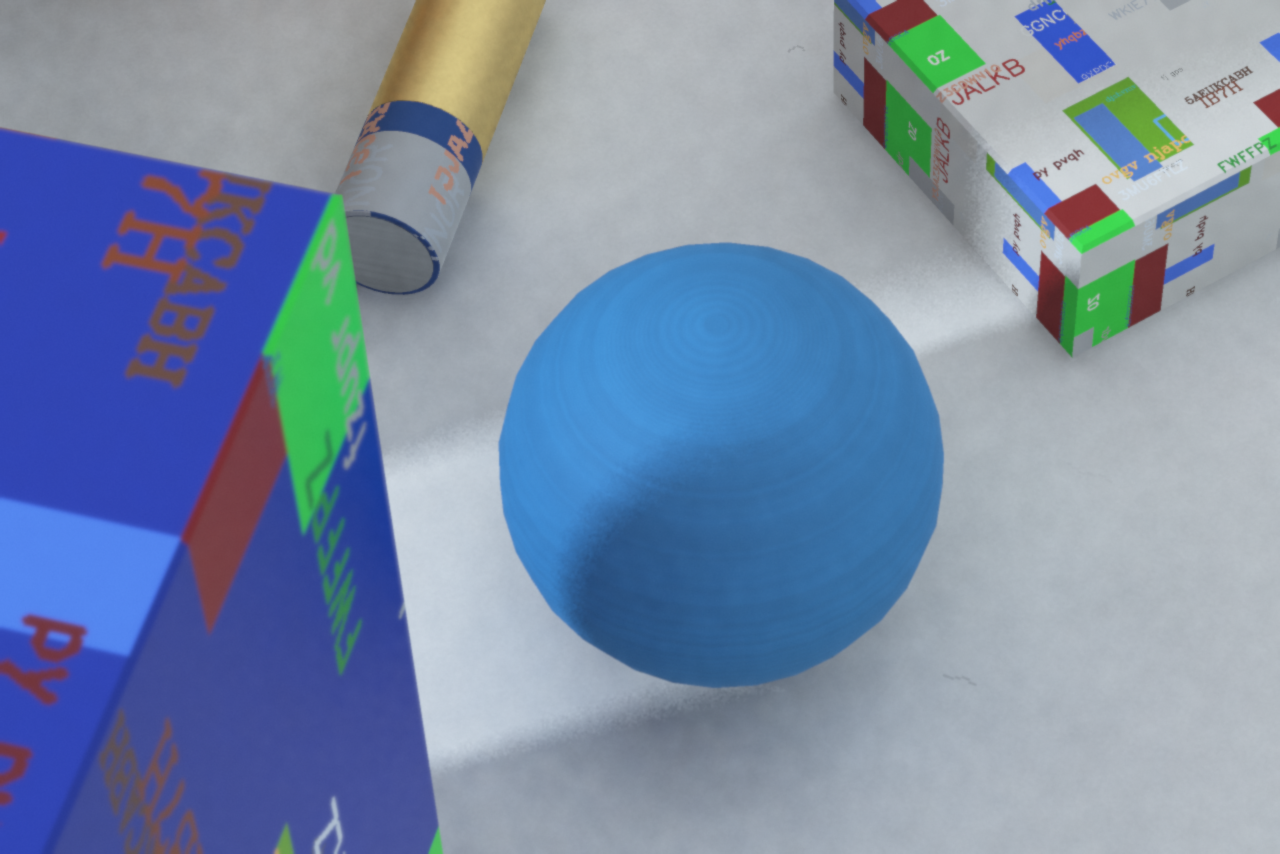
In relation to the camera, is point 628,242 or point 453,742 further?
point 628,242

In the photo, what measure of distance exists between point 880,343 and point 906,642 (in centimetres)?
5.8

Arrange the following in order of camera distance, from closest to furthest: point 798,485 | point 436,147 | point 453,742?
point 798,485 < point 453,742 < point 436,147

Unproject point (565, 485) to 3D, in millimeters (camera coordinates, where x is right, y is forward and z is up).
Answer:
(-11, 537, -8)

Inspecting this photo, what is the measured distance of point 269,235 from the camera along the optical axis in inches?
16.05

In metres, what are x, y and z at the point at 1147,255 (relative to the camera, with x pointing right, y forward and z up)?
(0.082, 0.603, 0.028)

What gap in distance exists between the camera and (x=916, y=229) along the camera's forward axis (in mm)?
631

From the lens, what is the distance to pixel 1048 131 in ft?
1.989

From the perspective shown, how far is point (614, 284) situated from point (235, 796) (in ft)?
0.492

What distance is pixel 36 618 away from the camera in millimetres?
378

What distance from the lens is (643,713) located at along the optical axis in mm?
575

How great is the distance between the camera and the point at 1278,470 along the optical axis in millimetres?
598

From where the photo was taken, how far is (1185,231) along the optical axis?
1.983 feet

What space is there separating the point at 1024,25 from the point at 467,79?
94 millimetres

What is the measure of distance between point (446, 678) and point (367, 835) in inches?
3.96

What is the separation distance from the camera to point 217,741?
1.338 feet

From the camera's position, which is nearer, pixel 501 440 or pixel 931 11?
pixel 501 440

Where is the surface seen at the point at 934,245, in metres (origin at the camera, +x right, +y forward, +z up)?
(0.049, 0.629, 0.031)

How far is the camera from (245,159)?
64.7cm

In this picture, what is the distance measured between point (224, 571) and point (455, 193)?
23.0cm

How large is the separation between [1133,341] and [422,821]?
0.168 m

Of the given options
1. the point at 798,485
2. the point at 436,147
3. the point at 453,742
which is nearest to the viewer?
the point at 798,485

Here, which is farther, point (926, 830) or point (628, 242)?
point (628, 242)
